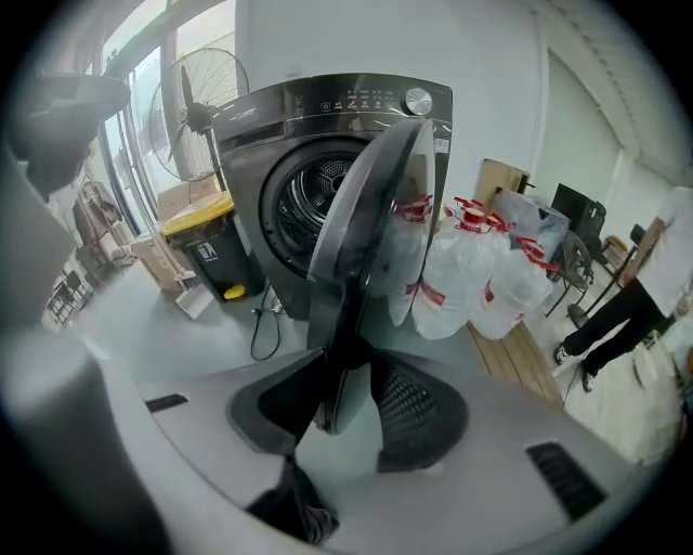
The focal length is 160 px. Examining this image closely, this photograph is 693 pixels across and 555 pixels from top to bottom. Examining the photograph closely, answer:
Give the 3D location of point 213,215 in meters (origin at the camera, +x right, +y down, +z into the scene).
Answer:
(-0.576, -0.238, 0.559)

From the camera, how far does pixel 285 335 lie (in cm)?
74.3

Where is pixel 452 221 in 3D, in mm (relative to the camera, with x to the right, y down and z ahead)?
(348, -169, 496)

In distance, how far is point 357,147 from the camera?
13.11 inches

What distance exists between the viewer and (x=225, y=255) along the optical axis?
713 millimetres

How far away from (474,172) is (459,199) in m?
0.52

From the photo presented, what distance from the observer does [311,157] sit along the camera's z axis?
0.35 metres

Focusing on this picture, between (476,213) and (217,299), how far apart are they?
136.7 cm

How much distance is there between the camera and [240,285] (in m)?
0.89

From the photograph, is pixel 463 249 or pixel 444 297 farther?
pixel 444 297

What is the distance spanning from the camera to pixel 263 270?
58.5 centimetres

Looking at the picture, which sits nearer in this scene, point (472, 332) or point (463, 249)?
point (463, 249)

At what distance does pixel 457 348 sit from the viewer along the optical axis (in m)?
0.65

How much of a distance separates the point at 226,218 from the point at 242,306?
1.714ft

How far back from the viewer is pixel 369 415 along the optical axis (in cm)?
49.2

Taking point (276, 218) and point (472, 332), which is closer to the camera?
point (276, 218)

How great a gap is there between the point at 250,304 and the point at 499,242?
55.01 inches
